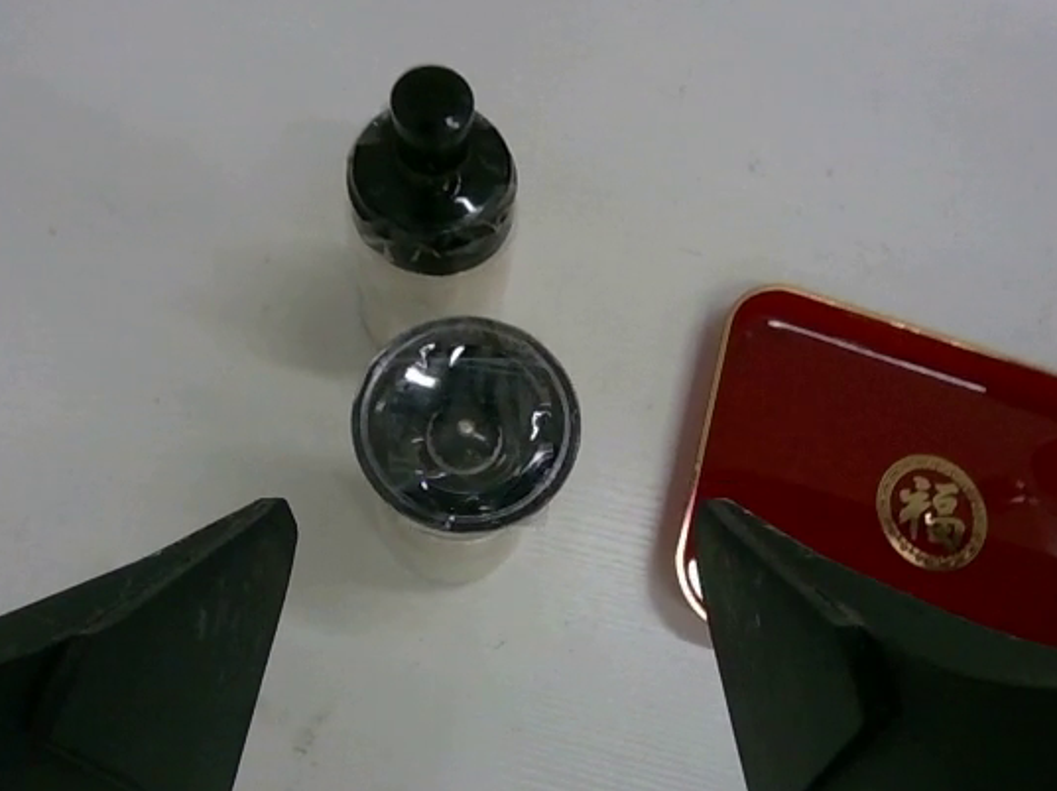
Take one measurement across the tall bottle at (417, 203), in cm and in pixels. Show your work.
Physical size ≈ 5.4 cm
Endpoints: (354, 210), (514, 194)
Size in pixels = sqrt((514 - 354)^2 + (210 - 194)^2) = 161 px
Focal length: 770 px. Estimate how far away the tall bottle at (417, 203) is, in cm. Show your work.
Distance = focal length * physical size / size in pixels = 770 * 5.4 / 161 = 25.8 cm
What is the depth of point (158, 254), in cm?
35.5
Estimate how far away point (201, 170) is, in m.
0.37
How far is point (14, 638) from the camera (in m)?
0.08
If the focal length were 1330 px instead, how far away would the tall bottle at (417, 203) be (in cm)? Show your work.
Distance = focal length * physical size / size in pixels = 1330 * 5.4 / 161 = 44.6 cm
